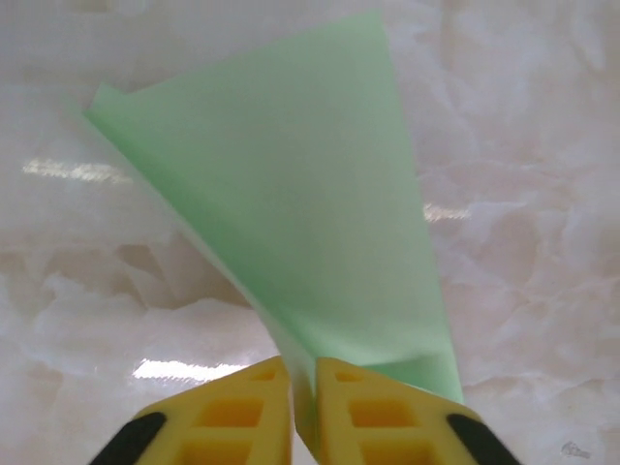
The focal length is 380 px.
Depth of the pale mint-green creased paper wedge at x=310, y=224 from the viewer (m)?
0.118 meters.
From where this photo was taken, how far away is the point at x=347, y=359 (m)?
0.126 meters.
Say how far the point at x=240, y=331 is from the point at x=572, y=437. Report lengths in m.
0.137 meters.
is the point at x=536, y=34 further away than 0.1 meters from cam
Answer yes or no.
Yes.
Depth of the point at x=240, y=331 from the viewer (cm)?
12.3 centimeters.
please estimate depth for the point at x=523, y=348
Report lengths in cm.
13.8 centimeters.
